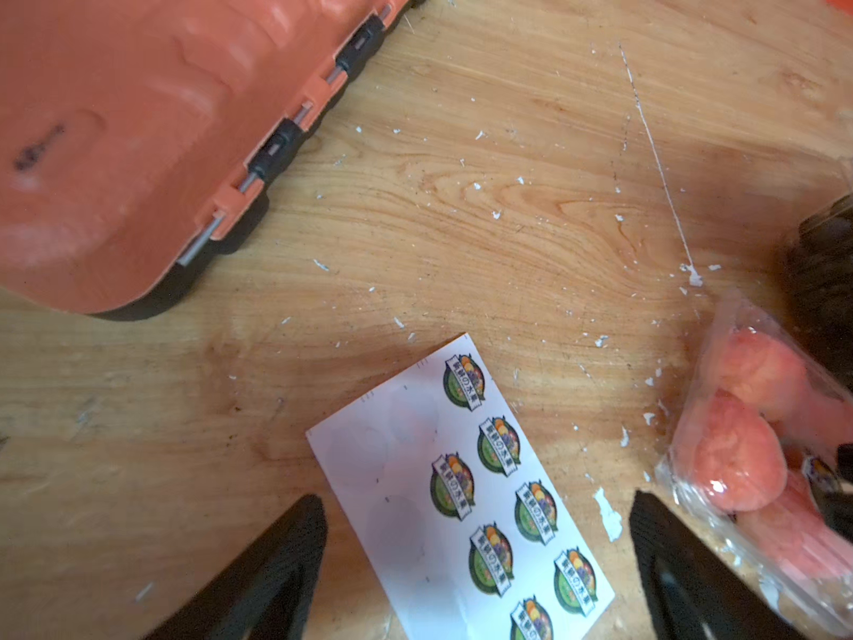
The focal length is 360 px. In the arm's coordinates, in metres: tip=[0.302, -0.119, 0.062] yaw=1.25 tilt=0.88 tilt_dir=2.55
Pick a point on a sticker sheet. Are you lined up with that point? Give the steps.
Sticker sheet: at (480, 554)
Spot straight below the gripper: (435, 494)
Error right in the picture ≈ 0.018 m
Error up in the picture ≈ -0.019 m
Picture right, in the arm's axes = (cos(yaw), sin(yaw)) = (cos(1.25), sin(1.25)) = (0.315, 0.949)
Picture up, in the arm's axes = (-sin(yaw), cos(yaw)) = (-0.949, 0.315)
Move = error right × picture right + error up × picture up = 0.018 × (0.315, 0.949) + (-0.019) × (-0.949, 0.315) = (0.024, 0.011) m
Target = tip + move = (0.302, -0.119) + (0.024, 0.011) = (0.326, -0.108) m
Length of the move = √(0.024² + 0.011²) = 0.026 m
Lined up (within 0.02 m)? 0.026 ≥ 0.02, so no
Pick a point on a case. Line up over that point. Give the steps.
Case: at (138, 112)
Spot straight below the gripper: (435, 494)
Error right in the picture ≈ -0.093 m
Error up in the picture ≈ 0.089 m
Picture right, in the arm's axes = (cos(yaw), sin(yaw)) = (cos(1.25), sin(1.25)) = (0.315, 0.949)
Picture up, in the arm's axes = (-sin(yaw), cos(yaw)) = (-0.949, 0.315)
Move = error right × picture right + error up × picture up = -0.093 × (0.315, 0.949) + 0.089 × (-0.949, 0.315) = (-0.114, -0.060) m
Target = tip + move = (0.302, -0.119) + (-0.114, -0.060) = (0.188, -0.179) m
Length of the move = √((-0.114)² + (-0.060)²) = 0.129 m
Lined up already (within 0.02 m)? 0.129 ≥ 0.02, so no
